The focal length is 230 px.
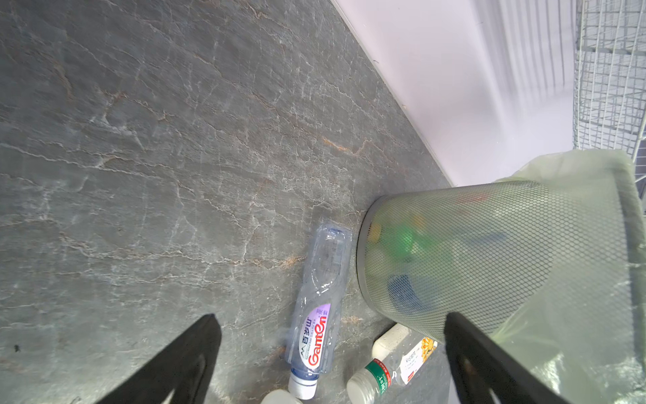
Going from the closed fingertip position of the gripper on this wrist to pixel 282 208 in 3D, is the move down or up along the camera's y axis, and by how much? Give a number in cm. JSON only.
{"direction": "up", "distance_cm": 4.0}

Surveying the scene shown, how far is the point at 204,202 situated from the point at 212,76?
4.72 inches

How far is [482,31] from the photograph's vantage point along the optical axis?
36.8 cm

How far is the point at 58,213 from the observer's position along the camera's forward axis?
158 millimetres

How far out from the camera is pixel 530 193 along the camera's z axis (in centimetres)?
25.2

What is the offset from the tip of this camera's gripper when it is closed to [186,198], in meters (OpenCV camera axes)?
(-0.130, -0.052, 0.118)

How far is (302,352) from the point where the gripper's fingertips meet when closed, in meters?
0.188

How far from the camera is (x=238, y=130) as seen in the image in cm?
24.7

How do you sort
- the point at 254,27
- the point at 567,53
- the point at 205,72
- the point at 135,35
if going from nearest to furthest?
the point at 135,35 → the point at 205,72 → the point at 254,27 → the point at 567,53

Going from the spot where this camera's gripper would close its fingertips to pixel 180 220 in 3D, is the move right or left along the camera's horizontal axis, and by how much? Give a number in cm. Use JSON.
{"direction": "left", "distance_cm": 13.4}

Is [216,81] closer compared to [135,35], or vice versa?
[135,35]

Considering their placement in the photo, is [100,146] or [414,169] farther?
[414,169]

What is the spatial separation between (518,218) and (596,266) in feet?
0.236

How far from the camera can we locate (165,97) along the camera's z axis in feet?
0.664

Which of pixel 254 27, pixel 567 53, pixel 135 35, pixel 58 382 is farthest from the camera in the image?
pixel 567 53

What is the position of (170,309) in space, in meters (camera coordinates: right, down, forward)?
(-0.139, 0.091, 0.201)

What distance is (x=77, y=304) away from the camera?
0.537 feet

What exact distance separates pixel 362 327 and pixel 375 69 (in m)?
0.437

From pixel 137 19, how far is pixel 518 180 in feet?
1.409

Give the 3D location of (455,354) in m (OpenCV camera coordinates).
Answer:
(0.049, 0.055, 0.086)

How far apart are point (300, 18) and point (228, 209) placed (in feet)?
0.850

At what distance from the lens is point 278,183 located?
27.9cm

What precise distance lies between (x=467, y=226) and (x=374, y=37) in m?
0.346

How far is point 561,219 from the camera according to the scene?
0.211 metres

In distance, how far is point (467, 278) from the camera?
260 millimetres

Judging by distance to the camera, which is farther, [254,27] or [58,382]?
[254,27]

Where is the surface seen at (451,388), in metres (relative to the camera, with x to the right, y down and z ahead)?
(0.360, 0.514, 0.658)
